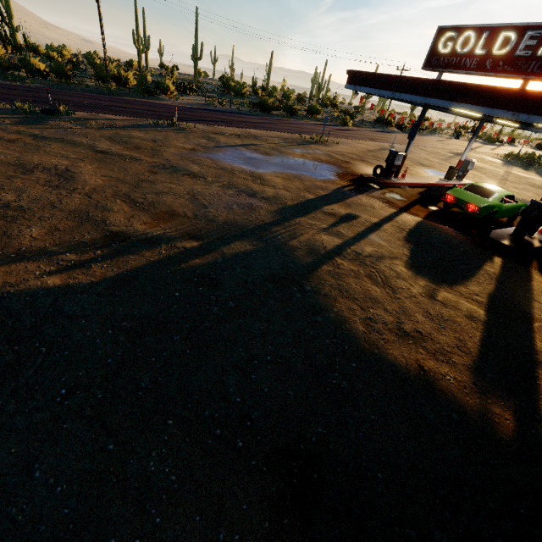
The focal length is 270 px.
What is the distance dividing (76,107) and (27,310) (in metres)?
18.3

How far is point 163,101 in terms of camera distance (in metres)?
26.2

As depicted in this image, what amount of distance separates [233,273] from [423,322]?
4.38 m

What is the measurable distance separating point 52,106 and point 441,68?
20.8 m

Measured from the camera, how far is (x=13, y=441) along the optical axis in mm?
3098

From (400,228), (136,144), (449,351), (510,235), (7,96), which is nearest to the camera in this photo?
(449,351)

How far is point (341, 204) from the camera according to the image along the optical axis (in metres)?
11.3

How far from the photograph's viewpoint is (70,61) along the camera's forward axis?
1348 inches

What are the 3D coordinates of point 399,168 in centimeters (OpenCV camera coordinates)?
(766, -609, 1617)

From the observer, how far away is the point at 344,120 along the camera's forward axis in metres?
36.6

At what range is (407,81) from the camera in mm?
11336

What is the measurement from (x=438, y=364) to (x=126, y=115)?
2101 cm

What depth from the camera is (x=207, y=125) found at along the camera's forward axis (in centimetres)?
1958

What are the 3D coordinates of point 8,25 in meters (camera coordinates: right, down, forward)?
(-35.36, -33.08, 36.56)

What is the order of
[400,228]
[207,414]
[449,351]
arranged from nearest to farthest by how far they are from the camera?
[207,414] → [449,351] → [400,228]

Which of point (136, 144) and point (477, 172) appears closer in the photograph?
point (136, 144)

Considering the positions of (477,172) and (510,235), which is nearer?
(510,235)

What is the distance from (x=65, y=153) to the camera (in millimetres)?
10664

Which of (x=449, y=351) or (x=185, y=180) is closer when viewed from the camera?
(x=449, y=351)

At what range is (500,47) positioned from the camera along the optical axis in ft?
33.6

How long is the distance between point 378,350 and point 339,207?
23.2 ft

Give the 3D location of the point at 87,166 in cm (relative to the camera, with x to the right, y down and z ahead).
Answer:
(-676, -385, 998)

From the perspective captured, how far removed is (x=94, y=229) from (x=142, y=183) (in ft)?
11.5
